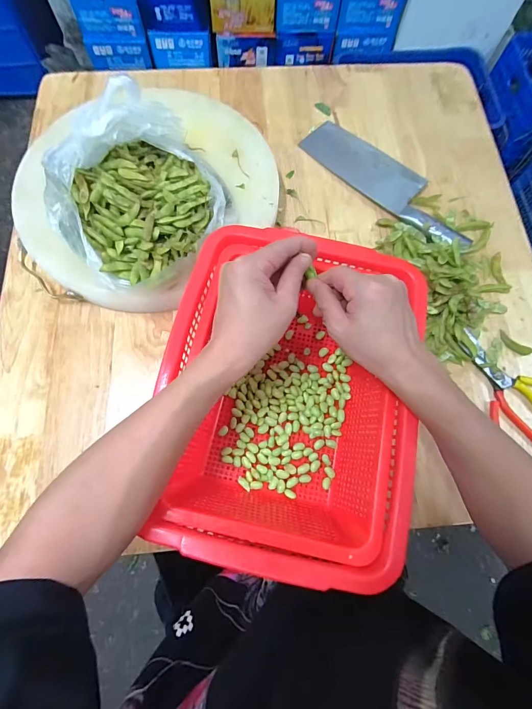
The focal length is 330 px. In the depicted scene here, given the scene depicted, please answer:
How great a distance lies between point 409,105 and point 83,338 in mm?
678

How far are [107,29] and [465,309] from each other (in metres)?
1.600

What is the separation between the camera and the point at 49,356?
0.440 m

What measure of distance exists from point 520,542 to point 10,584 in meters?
0.389

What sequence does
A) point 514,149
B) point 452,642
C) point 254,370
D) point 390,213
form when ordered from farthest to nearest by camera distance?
1. point 514,149
2. point 390,213
3. point 254,370
4. point 452,642

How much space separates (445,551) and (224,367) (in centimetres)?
110.9

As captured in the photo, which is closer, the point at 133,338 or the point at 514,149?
the point at 133,338

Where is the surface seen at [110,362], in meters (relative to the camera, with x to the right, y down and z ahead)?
(-0.205, 0.010, 0.440)

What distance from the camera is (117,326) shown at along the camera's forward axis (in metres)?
0.455

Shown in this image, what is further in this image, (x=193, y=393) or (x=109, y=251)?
(x=109, y=251)

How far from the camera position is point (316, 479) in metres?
0.399

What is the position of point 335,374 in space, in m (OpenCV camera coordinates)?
(0.089, 0.026, 0.430)

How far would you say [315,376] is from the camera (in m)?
0.429

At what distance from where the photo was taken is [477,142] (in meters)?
0.577

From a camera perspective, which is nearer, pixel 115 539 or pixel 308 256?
pixel 115 539

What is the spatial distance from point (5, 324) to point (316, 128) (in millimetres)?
573

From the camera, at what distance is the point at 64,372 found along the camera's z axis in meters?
0.435

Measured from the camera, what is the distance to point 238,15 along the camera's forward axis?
4.017ft

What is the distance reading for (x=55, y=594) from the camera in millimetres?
227

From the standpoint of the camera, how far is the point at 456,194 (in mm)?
548

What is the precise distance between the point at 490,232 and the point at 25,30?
1992mm

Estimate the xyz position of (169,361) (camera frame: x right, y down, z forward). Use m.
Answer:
(-0.101, 0.008, 0.348)

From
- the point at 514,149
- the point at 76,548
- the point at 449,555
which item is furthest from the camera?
the point at 514,149
